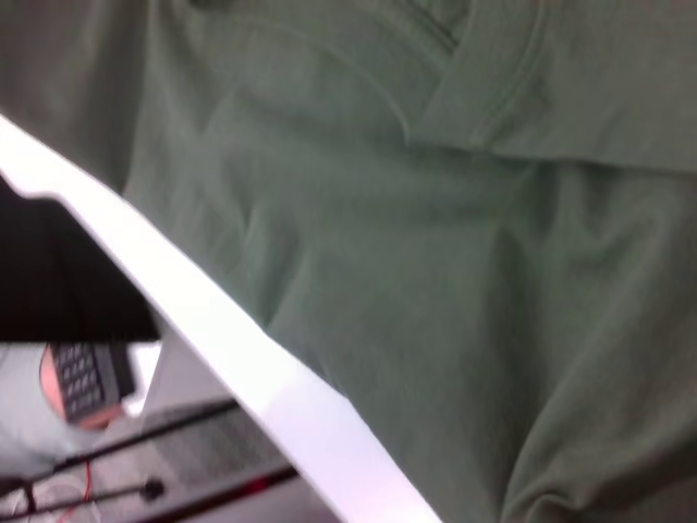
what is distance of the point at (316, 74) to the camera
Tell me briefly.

Somewhere near 25.8cm.

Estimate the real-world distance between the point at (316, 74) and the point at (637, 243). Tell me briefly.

Close to 13.5cm.

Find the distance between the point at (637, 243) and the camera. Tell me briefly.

Close to 19.1cm.

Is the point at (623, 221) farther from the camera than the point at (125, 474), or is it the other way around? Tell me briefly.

I'd go with the point at (125, 474).

